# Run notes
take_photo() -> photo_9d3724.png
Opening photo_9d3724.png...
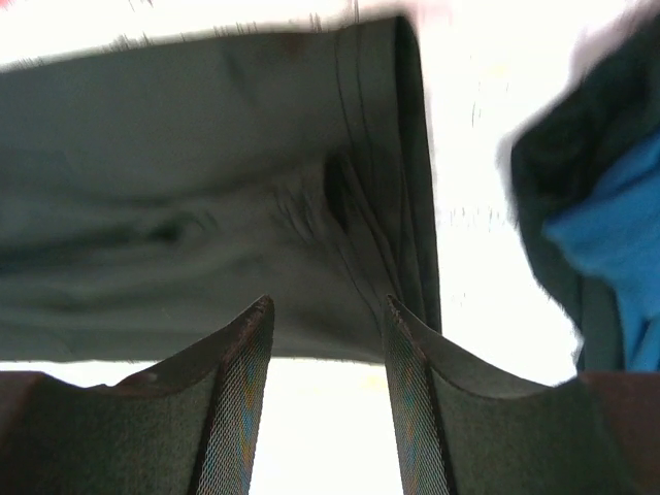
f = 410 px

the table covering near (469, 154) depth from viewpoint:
153 millimetres
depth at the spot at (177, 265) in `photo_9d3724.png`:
204 millimetres
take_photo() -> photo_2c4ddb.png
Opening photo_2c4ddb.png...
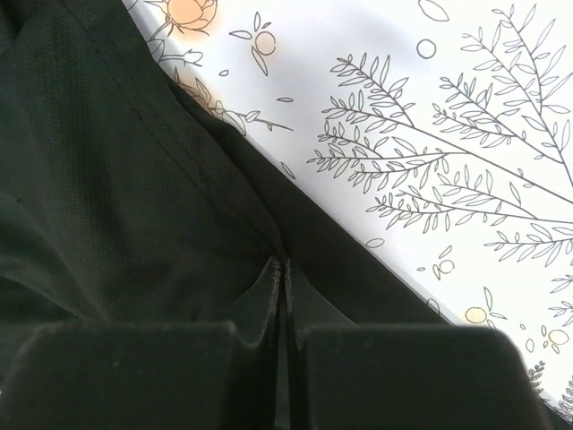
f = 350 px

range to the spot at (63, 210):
139 millimetres
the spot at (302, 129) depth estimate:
133 millimetres
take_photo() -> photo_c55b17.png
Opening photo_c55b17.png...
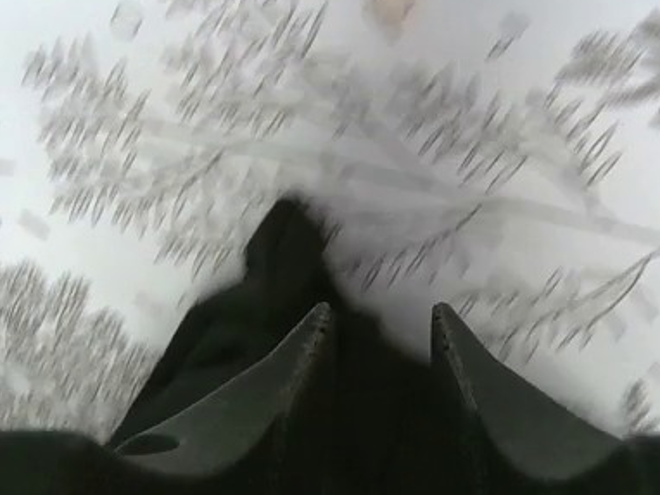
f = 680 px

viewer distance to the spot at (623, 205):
149 millimetres
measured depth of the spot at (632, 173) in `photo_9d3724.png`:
109 millimetres
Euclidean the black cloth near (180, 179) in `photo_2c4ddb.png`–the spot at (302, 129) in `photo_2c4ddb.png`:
51 millimetres
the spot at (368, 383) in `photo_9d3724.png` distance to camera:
236 millimetres
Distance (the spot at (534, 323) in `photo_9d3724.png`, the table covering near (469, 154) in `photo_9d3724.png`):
88 millimetres
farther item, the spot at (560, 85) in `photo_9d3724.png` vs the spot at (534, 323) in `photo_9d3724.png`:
the spot at (534, 323) in `photo_9d3724.png`
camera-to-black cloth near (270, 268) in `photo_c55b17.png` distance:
165 millimetres
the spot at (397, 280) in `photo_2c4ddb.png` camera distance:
145 millimetres
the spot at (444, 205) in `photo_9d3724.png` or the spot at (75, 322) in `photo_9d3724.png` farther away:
the spot at (75, 322) in `photo_9d3724.png`
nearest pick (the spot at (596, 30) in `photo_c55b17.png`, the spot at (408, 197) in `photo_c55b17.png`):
the spot at (596, 30) in `photo_c55b17.png`
